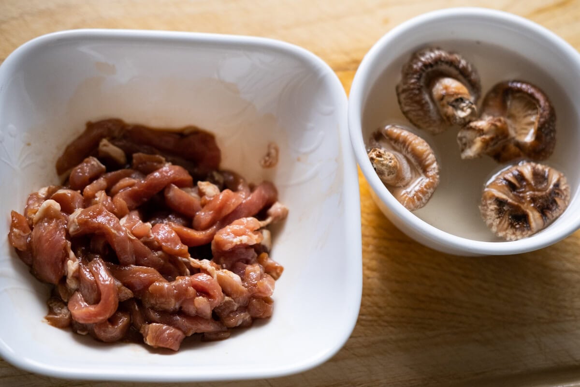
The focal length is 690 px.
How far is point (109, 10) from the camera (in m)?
0.346
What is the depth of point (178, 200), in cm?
30.9
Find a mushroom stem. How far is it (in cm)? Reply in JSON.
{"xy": [482, 137], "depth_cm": 30.7}
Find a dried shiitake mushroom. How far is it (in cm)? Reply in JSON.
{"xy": [511, 125], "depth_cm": 31.7}
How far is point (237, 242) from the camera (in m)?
0.296
